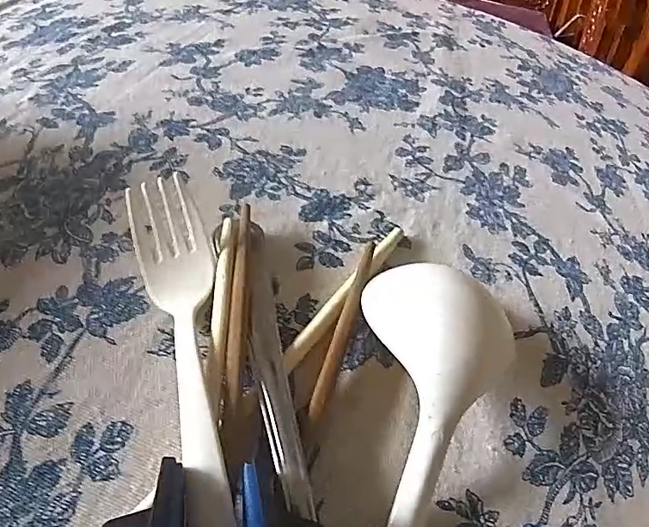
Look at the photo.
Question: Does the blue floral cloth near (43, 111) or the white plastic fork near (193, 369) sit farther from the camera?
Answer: the blue floral cloth

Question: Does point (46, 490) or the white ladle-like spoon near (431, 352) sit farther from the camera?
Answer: the white ladle-like spoon near (431, 352)

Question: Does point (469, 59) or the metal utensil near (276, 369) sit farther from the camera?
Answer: point (469, 59)

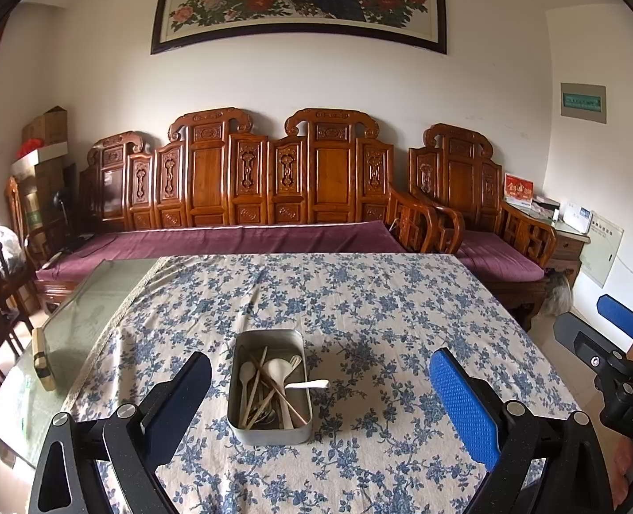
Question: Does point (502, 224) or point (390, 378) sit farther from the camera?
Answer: point (502, 224)

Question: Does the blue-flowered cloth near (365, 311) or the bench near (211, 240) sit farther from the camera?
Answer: the bench

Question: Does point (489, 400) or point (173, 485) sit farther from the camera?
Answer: point (173, 485)

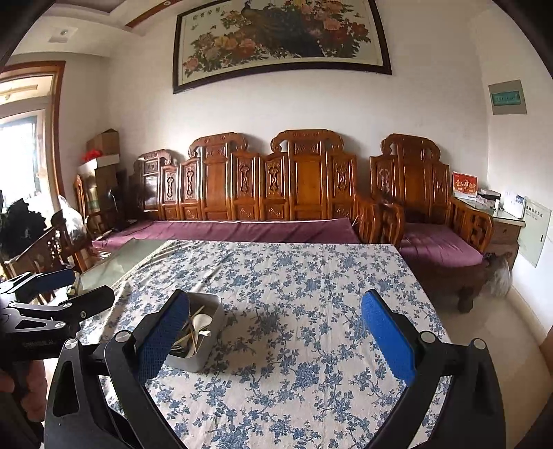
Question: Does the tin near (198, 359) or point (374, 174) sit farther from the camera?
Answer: point (374, 174)

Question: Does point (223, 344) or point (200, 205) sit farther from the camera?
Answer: point (200, 205)

